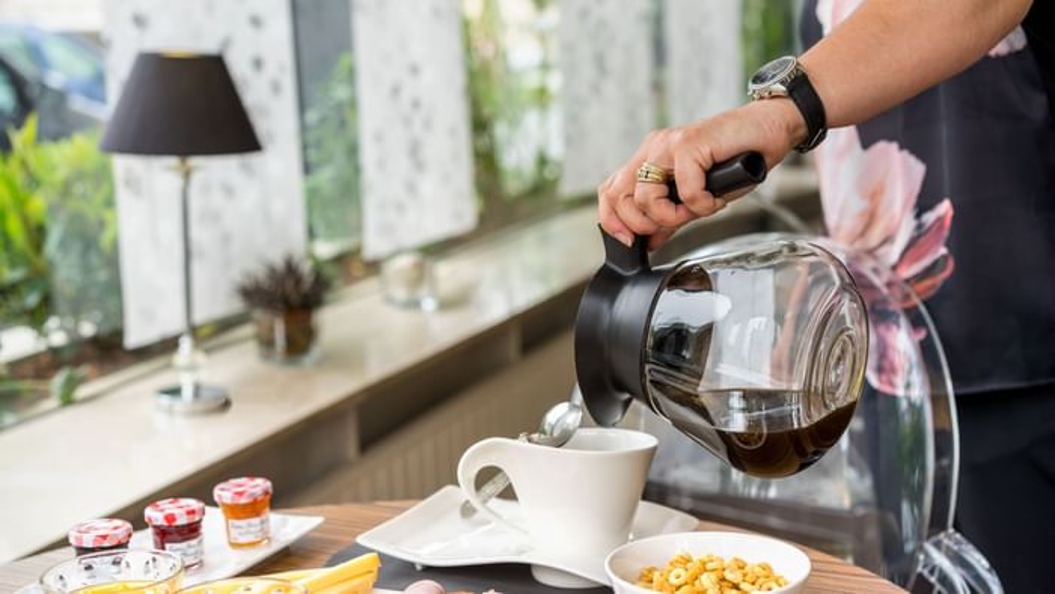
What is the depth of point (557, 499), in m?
1.70
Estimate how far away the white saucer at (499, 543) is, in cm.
178.0
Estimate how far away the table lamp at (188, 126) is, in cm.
242.8
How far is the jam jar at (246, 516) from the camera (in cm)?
177.2
